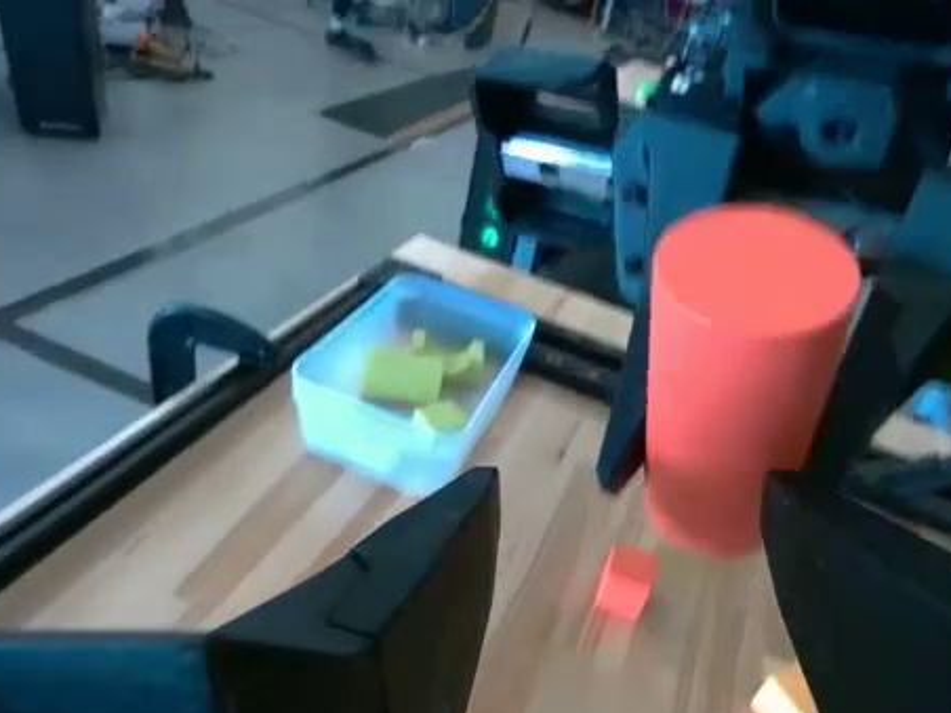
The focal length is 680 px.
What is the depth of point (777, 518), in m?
0.101
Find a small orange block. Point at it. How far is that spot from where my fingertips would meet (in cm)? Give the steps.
Where the fingertips would meet: at (644, 504), depth ≈ 11.0 cm
Small orange block: at (630, 566), depth ≈ 43.7 cm
Ahead = object depth - fingertip depth = 43.7 - 11.0 = 32.7 cm
Right of the fingertips ≈ 2.1 cm
Down from the fingertips ≈ 9.7 cm
Distance = √(ahead² + right² + down²) = √(32.7² + 2.1² + 9.7²) = 34.2 cm
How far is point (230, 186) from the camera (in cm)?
267.6
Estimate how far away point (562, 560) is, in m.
0.464
